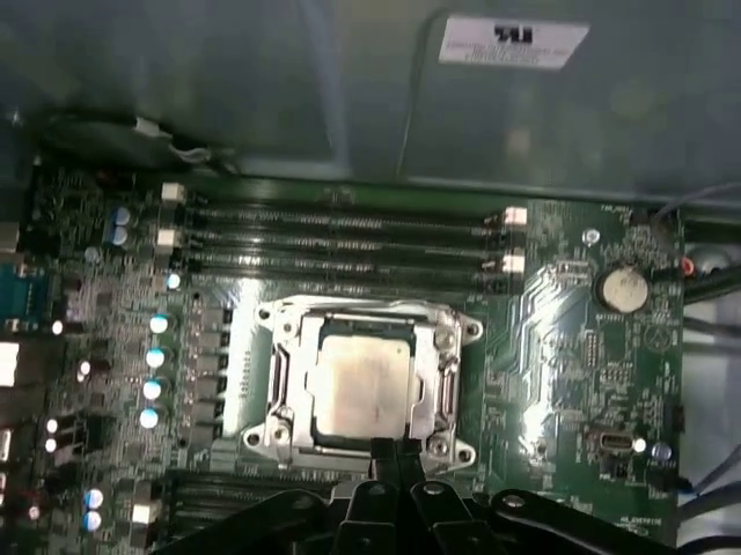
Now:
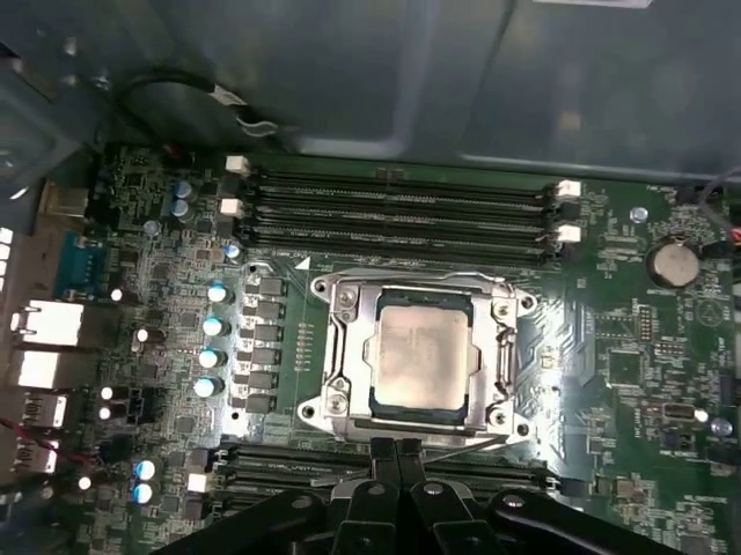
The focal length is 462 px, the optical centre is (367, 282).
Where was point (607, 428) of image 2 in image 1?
[548, 453]
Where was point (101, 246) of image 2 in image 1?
[42, 274]
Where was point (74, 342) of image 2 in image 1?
[11, 383]
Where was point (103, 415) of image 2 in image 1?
[49, 447]
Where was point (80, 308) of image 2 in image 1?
[16, 347]
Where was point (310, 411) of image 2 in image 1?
[256, 437]
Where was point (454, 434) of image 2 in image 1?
hidden
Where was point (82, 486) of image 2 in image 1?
[32, 515]
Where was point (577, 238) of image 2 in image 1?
[521, 269]
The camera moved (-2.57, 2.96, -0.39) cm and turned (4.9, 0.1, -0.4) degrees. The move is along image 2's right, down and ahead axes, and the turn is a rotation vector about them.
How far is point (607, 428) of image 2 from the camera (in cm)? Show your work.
Same point in image 1: (548, 453)
Lens distortion: small
Without the rotation = (548, 453) rotated by (-4.9, -0.1, 0.4) degrees = (552, 501)
Shift in y = 501 - 428 = 73 px
Pixels from centre = 501 - 282 = 219 px
Depth = (focal length × move down - pixels from centre × move ahead) / shift = (462 × 2.96 - 219 × (-0.39)) / 73 = (1367.52 - (-85.41)) / 73 = 1452.93 / 73 = 19.9 cm
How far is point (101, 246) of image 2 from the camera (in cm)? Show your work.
Same point in image 1: (42, 274)
Lens distortion: small
Without the rotation = (42, 274) rotated by (-4.9, -0.1, 0.4) degrees = (40, 311)
Shift in y = 311 - 246 = 65 px
Pixels from centre = 311 - 282 = 29 px
Depth = (focal length × move down - pixels from centre × move ahead) / shift = (462 × 2.96 - 29 × (-0.39)) / 65 = (1367.52 - (-11.31)) / 65 = 1378.83 / 65 = 21.2 cm
